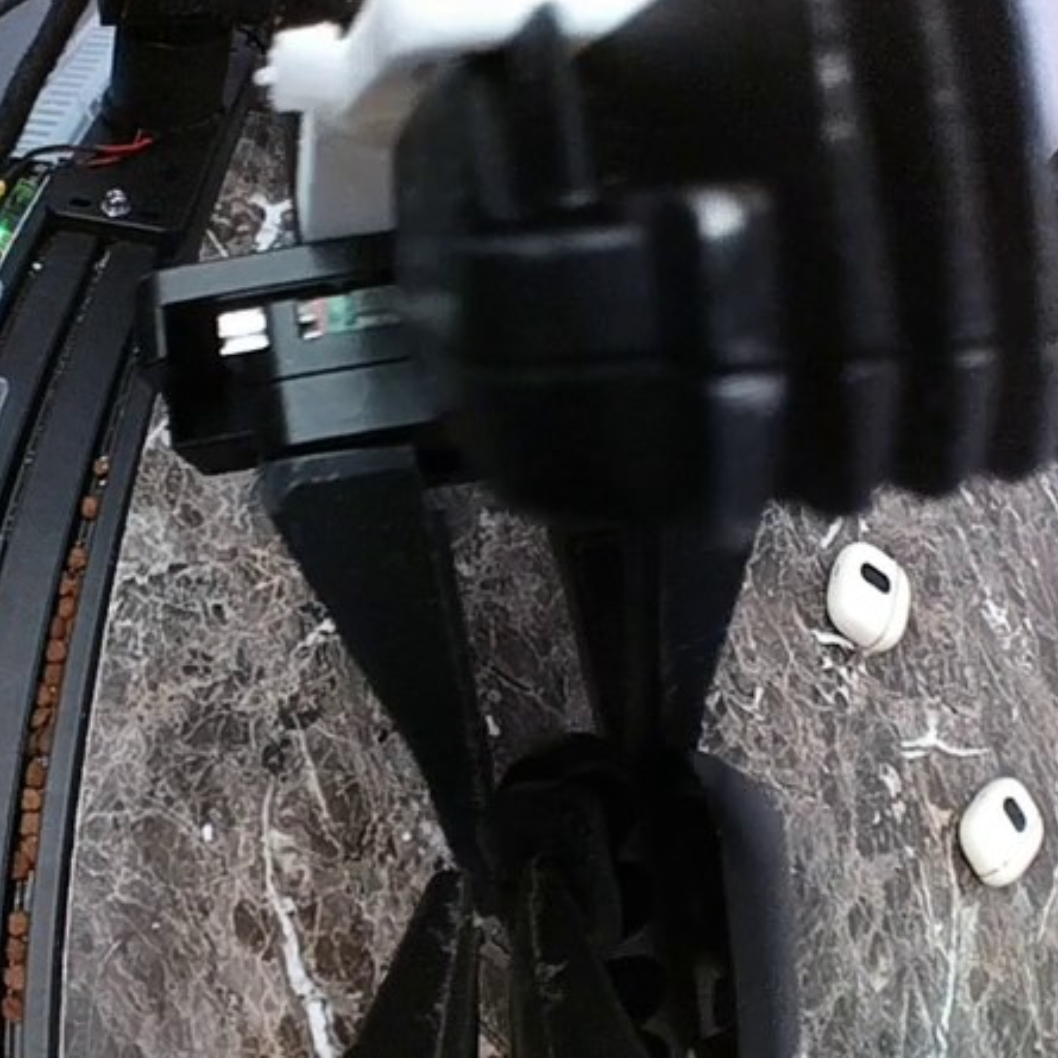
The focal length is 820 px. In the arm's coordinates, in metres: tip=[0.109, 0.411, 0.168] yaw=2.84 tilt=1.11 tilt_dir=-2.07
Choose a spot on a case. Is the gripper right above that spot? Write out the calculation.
Case: at (645, 871)
Going straight down, the gripper lands at: (303, 951)
Gap right in the picture ≈ 0.028 m
Gap up in the picture ≈ 0.005 m
Picture right, in the arm's axes = (cos(yaw), sin(yaw)) = (cos(2.84), sin(2.84)) = (-0.955, 0.297)
Picture up, in the arm's axes = (-sin(yaw), cos(yaw)) = (-0.297, -0.955)
Move = gap right · picture right + gap up · picture up = 0.028 · (-0.955, 0.297) + 0.005 · (-0.297, -0.955) = (-0.028, 0.004) m
Goal = tip + move = (0.109, 0.411) + (-0.028, 0.004) = (0.081, 0.415) m
Length of the move = √((-0.028)² + 0.004²) = 0.028 m
Lined up (within 0.02 m)? 0.028 ≥ 0.02, so no
